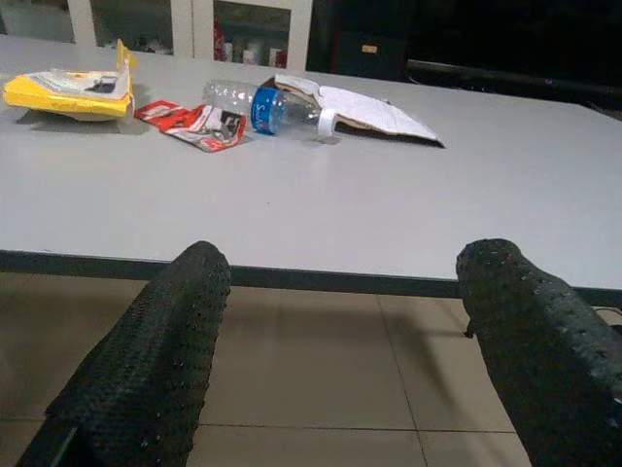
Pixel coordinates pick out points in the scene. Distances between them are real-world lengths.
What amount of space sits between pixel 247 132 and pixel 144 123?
0.360 ft

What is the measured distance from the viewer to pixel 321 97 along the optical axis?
19.54 inches

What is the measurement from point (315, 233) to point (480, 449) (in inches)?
33.07

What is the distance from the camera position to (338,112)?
1.573ft

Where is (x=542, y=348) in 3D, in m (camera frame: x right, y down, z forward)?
(0.039, 0.020, 0.067)

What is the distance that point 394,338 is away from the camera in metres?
1.136

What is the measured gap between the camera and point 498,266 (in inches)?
3.32

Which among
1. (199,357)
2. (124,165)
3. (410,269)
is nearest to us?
(199,357)

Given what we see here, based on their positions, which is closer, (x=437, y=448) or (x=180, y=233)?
(x=180, y=233)

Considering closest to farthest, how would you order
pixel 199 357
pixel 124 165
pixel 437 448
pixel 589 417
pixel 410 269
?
pixel 589 417
pixel 199 357
pixel 410 269
pixel 124 165
pixel 437 448

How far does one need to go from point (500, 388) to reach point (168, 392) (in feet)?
0.213

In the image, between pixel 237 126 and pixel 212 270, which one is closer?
pixel 212 270

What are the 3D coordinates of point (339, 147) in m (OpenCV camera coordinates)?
(0.030, -0.094, 0.435)

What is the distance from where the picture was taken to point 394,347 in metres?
1.102

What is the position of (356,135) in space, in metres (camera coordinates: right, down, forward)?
(0.053, -0.118, 0.481)

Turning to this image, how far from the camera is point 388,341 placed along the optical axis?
3.681ft

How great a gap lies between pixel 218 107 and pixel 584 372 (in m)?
0.426

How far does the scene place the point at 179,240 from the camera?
0.251 m

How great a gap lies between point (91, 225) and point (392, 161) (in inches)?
11.41

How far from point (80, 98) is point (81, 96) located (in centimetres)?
1.3

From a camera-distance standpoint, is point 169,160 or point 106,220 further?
point 169,160

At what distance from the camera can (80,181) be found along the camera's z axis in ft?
0.991

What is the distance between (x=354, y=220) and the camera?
304 millimetres
